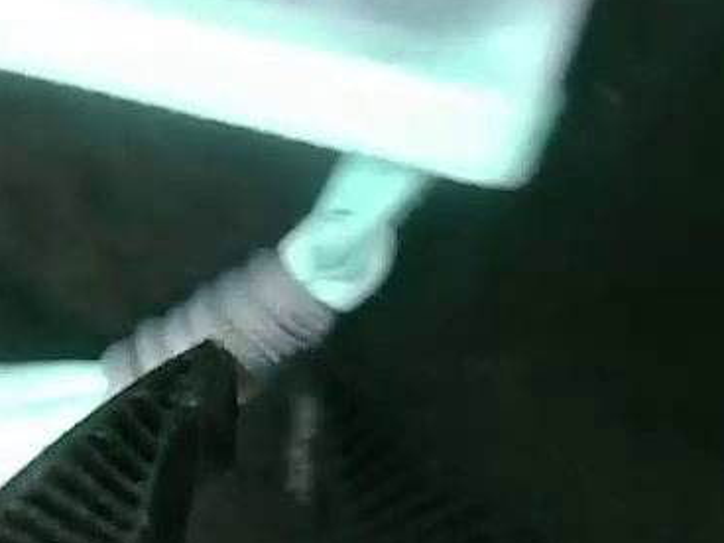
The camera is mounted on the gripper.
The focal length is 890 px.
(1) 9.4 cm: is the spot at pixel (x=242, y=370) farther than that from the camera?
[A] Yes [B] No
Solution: A
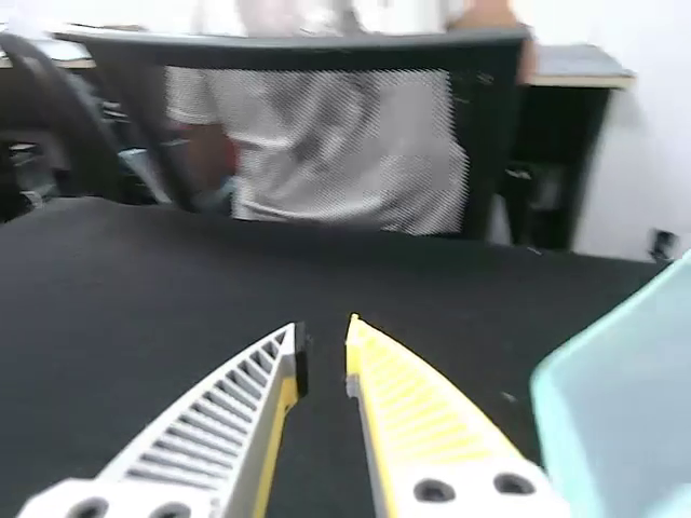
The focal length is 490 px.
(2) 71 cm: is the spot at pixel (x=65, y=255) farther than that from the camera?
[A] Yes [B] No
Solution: B
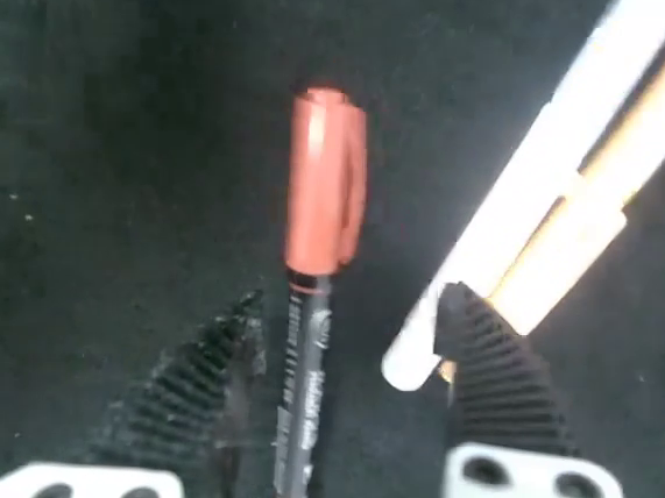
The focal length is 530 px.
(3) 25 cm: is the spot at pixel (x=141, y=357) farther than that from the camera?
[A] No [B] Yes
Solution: A
